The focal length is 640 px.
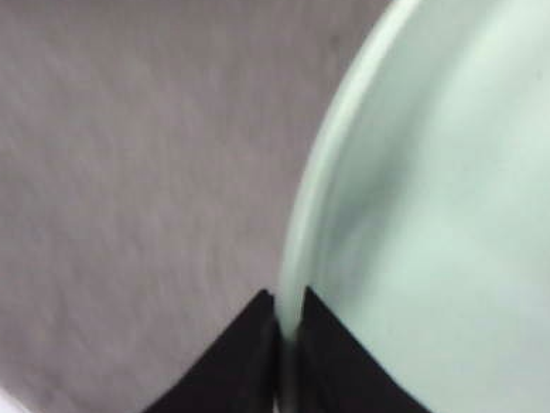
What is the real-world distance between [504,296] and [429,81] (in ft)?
0.20

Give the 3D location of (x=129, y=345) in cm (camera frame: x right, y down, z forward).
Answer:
(-7.3, 6.9, 32.9)

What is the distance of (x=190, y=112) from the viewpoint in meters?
0.35

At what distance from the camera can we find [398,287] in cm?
15.1

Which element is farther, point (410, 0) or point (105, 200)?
point (105, 200)

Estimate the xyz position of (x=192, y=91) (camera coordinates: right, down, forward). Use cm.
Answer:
(-4.6, -6.4, 35.2)

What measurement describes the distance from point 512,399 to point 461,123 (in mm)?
74

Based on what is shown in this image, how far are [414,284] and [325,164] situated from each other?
0.186ft

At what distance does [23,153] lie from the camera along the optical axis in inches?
13.58

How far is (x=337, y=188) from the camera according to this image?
13.2 cm

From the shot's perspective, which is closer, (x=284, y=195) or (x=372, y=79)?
(x=372, y=79)

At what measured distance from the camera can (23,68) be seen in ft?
1.16

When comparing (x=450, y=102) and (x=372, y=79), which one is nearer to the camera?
(x=372, y=79)

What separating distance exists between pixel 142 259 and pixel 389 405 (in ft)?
0.88

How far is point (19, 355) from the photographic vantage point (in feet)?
1.08

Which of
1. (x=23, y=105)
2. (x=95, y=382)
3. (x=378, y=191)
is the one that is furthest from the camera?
(x=23, y=105)

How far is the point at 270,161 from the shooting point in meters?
0.34

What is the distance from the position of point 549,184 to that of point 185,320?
0.699ft

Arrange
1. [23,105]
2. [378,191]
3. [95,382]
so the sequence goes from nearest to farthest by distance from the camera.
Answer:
[378,191]
[95,382]
[23,105]

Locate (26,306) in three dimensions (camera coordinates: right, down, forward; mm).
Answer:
(-126, 50, 332)

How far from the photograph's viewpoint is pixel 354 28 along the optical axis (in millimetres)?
362

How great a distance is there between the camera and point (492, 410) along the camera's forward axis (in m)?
0.17

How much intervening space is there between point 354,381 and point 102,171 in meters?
0.28
